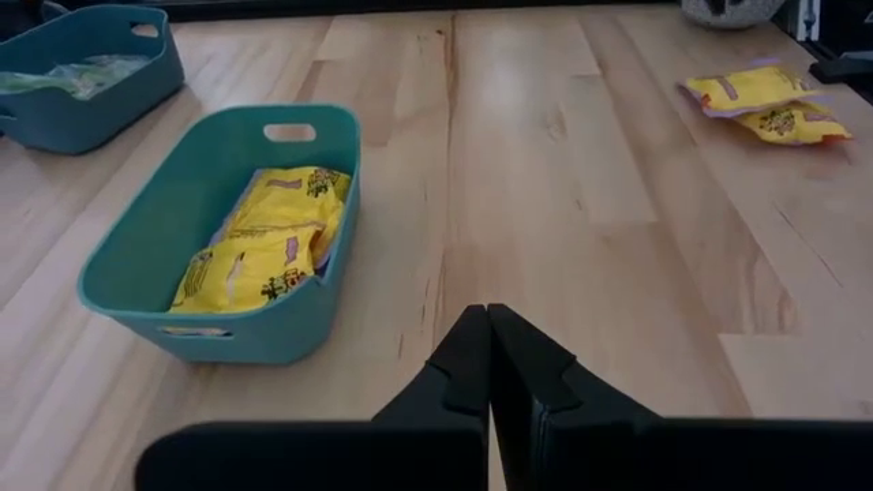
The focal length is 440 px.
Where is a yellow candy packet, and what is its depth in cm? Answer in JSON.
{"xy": [750, 90], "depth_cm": 32.1}
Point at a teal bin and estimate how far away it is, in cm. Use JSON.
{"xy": [165, 227], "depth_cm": 23.8}
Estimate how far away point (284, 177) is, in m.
0.288
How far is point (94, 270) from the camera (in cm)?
19.3
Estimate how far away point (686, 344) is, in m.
0.219
